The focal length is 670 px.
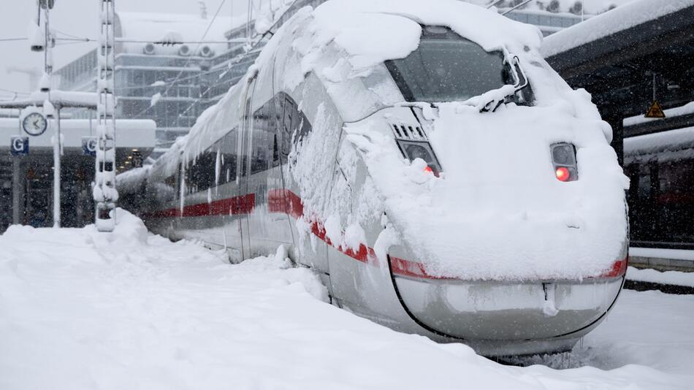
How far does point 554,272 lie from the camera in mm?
3613

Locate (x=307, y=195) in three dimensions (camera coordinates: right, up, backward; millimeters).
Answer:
(-310, -3, -5184)

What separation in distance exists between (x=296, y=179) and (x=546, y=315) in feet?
8.13

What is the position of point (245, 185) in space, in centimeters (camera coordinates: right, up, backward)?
(-115, 10, -761)

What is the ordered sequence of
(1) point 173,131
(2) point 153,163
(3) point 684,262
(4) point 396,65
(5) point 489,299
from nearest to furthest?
(5) point 489,299, (4) point 396,65, (3) point 684,262, (2) point 153,163, (1) point 173,131

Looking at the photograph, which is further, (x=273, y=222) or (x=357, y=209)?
(x=273, y=222)

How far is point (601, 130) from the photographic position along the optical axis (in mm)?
4496

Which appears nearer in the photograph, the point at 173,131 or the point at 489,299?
the point at 489,299

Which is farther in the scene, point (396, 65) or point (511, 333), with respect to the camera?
point (396, 65)

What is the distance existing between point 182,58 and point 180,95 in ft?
12.6

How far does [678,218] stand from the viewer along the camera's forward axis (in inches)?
565

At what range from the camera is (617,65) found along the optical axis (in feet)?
30.0

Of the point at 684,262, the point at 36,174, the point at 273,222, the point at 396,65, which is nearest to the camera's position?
the point at 396,65

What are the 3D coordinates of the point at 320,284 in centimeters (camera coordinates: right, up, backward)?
(-19, -65, -483)

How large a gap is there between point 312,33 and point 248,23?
11064 mm

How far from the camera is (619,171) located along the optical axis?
421 centimetres

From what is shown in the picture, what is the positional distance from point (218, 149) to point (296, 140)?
427 cm

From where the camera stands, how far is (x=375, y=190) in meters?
3.96

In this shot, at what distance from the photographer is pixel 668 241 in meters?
15.2

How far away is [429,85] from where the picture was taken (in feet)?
15.2

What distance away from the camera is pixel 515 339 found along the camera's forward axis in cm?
381

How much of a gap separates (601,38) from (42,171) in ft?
92.1

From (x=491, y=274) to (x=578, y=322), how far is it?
25.0 inches
